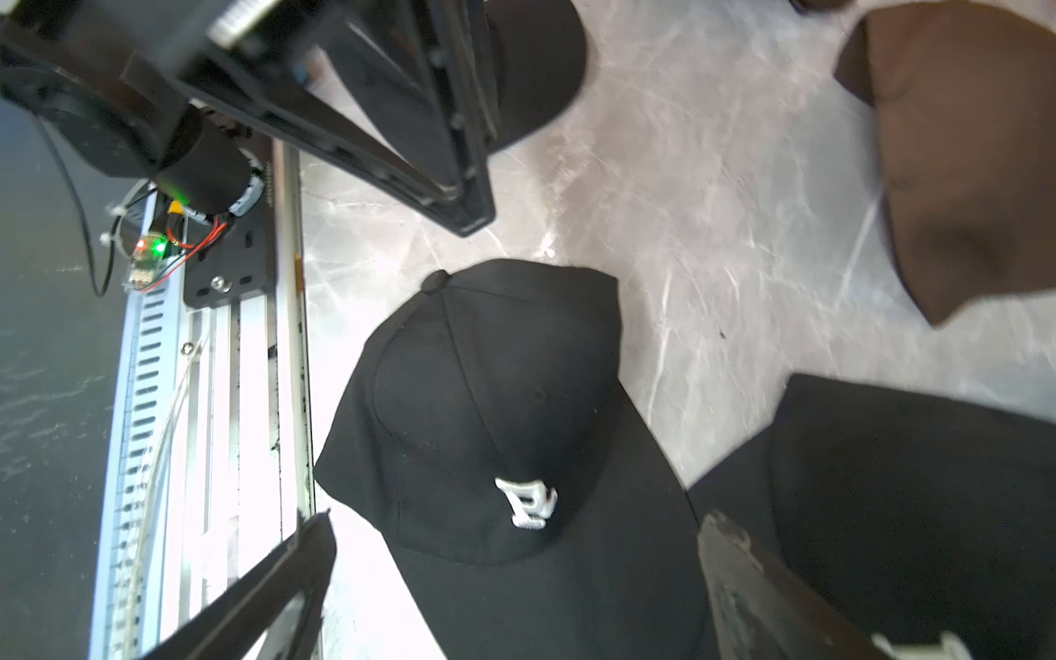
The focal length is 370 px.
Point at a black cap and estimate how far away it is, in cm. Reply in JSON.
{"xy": [493, 452], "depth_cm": 16.5}
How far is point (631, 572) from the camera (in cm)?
22.2
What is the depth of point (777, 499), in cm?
20.8
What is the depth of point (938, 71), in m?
0.213
